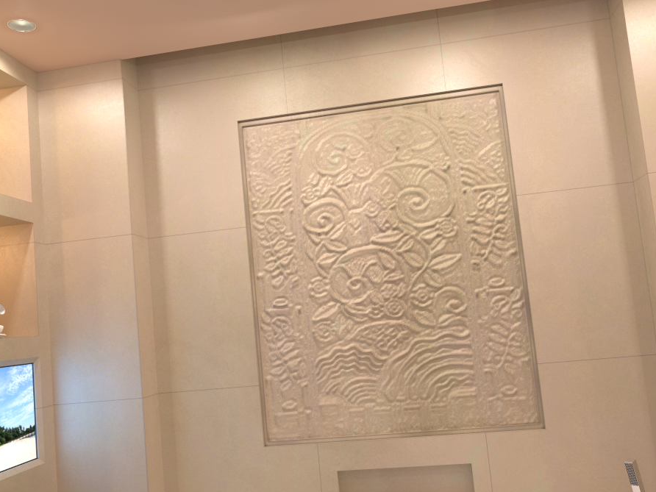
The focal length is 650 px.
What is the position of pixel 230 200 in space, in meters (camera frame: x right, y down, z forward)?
(-0.40, -0.19, 2.67)

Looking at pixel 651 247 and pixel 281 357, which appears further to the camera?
pixel 281 357

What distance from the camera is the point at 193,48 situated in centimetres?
277

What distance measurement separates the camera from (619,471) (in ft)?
7.78

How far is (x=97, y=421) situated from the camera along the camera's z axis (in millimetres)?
2497

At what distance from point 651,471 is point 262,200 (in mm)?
1773

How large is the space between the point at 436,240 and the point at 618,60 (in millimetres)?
955

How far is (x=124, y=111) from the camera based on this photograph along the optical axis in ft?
8.59

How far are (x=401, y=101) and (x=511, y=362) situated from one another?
43.7 inches

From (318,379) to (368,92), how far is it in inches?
46.0

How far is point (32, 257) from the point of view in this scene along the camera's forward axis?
2.52 meters

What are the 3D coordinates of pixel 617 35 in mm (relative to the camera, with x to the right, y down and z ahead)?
(1081, -786, 2483)

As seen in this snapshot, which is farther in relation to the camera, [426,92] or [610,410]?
[426,92]

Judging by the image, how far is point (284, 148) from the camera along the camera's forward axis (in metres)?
2.69

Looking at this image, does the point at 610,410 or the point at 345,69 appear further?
the point at 345,69

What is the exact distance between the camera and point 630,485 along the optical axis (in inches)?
92.9

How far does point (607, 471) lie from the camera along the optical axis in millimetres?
2375

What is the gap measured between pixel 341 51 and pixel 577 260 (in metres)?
1.24

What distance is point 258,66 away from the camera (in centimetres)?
272

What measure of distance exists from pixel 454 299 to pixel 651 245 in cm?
72

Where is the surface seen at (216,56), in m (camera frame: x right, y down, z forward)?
(-0.47, -0.80, 2.75)
